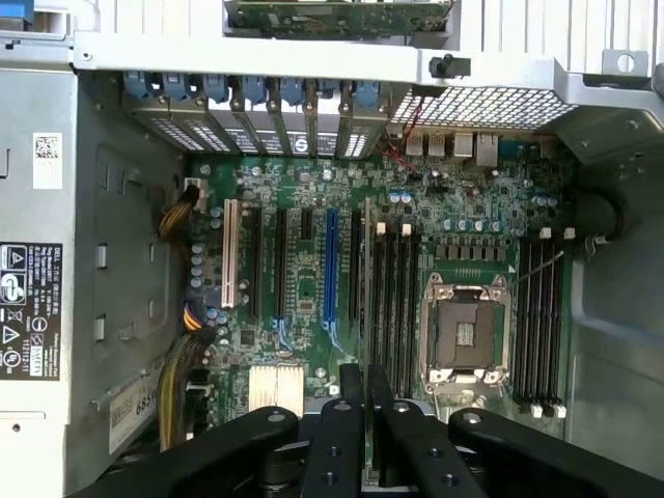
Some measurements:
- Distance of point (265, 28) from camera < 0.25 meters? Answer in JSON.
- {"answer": false}
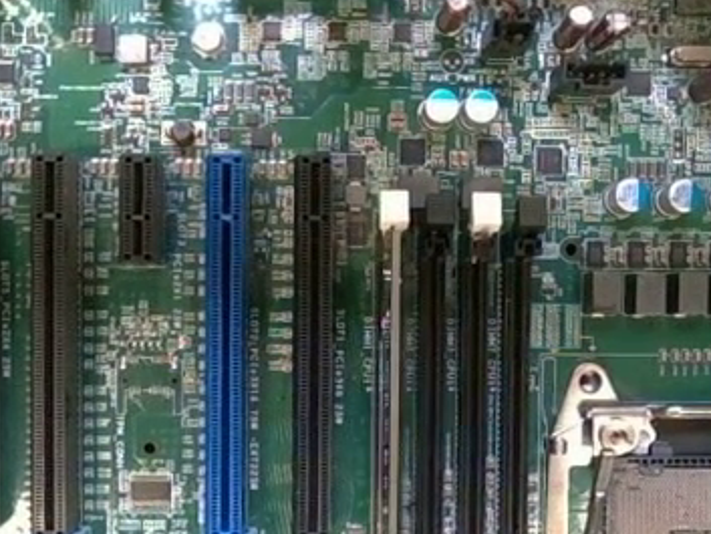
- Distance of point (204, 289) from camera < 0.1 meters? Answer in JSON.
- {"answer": false}
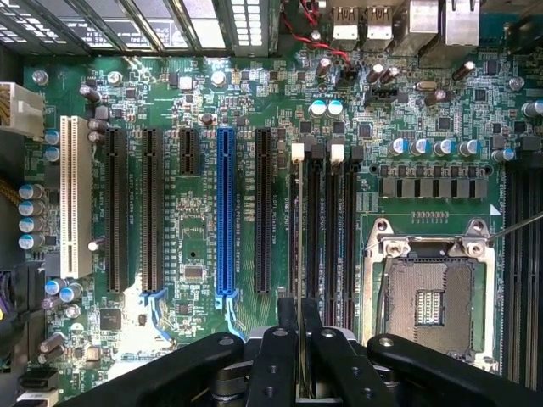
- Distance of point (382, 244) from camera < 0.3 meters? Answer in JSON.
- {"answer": true}
